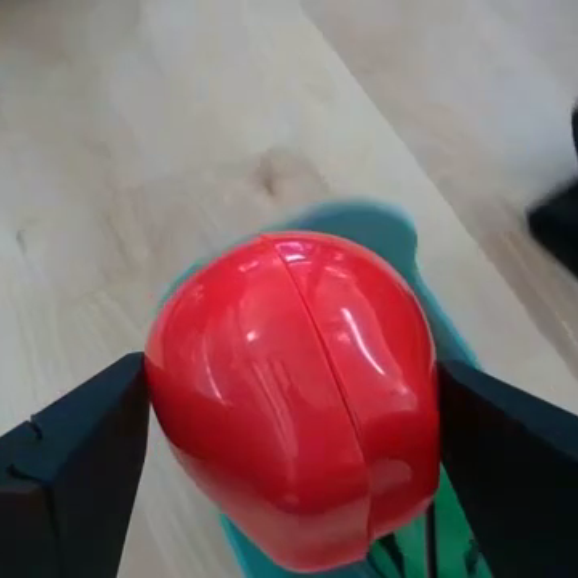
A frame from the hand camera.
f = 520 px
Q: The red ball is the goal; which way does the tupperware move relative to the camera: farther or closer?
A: Closer.
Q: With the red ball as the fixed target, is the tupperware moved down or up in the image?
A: Down.
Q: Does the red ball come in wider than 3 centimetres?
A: Yep.
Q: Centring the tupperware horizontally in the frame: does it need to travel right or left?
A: Left.
